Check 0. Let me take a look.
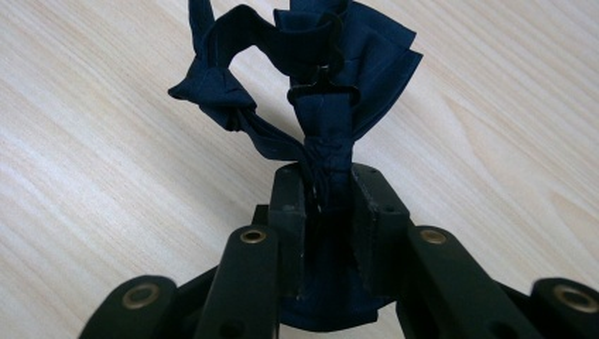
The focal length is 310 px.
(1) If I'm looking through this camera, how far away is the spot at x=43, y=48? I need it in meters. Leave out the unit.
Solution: 0.158
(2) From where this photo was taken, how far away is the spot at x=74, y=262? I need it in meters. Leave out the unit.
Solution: 0.145
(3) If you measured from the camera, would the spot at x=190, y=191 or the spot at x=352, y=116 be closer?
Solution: spot at x=352, y=116
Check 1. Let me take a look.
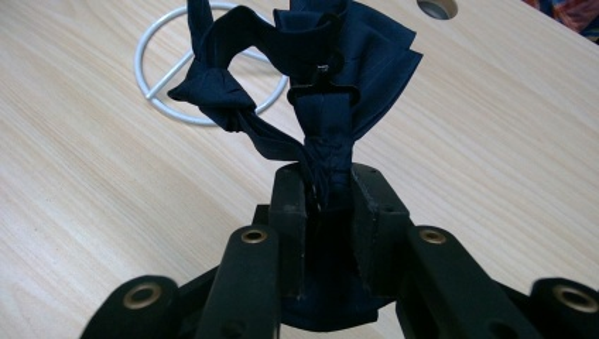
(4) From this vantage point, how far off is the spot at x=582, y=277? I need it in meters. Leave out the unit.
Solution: 0.249
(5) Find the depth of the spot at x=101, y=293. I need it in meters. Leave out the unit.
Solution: 0.203
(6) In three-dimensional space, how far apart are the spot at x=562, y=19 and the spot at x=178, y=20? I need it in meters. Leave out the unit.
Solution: 0.842
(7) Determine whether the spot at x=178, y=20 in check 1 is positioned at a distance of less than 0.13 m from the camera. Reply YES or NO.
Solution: NO
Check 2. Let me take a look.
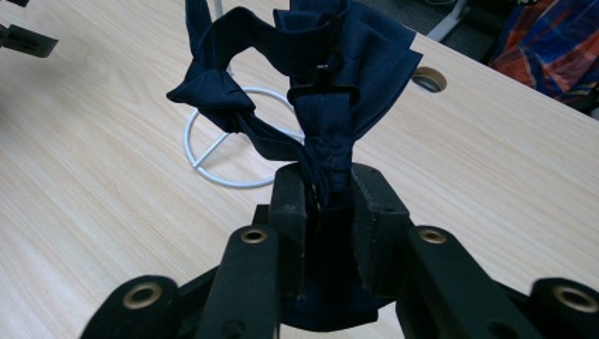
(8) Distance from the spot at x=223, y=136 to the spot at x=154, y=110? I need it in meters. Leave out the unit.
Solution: 0.100
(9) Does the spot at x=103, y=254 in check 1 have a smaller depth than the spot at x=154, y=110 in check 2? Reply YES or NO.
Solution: YES
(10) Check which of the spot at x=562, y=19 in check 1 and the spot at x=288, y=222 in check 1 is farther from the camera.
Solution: spot at x=562, y=19 in check 1
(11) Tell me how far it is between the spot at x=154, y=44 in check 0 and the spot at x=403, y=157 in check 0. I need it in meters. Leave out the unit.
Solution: 0.152
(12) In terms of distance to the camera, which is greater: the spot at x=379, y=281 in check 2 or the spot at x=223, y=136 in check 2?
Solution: spot at x=223, y=136 in check 2
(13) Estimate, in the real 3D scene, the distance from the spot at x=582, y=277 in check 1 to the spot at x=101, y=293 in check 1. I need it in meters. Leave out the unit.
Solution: 0.366
